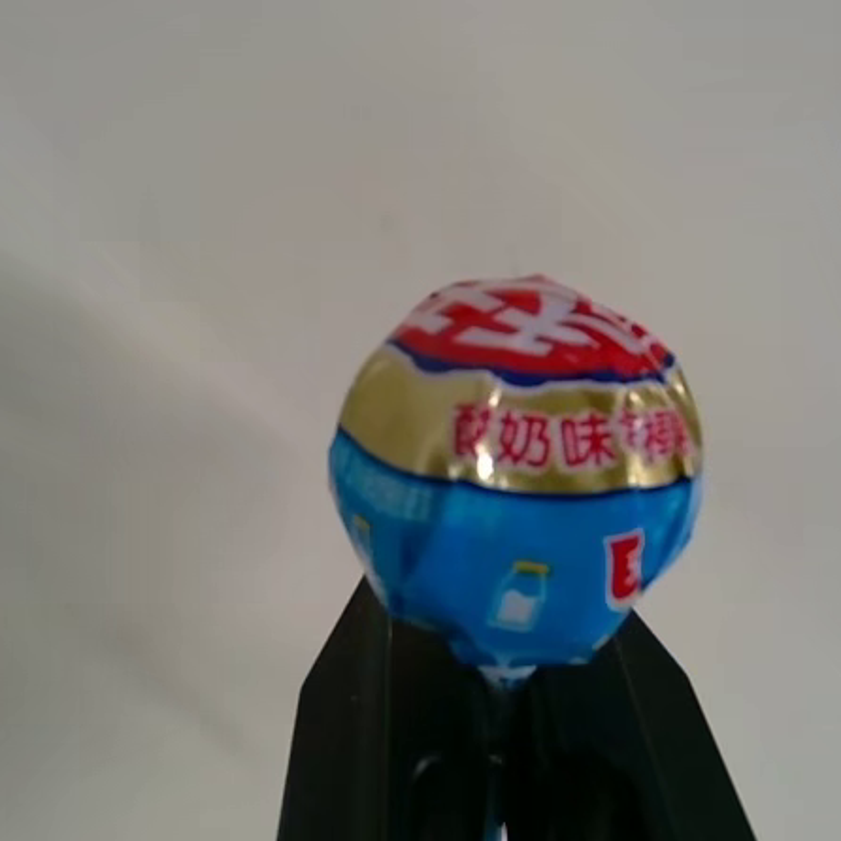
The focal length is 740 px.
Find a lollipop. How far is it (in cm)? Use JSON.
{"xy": [513, 457], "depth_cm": 5.9}
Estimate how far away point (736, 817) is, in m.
0.059
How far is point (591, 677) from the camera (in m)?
0.066
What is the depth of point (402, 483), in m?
0.061
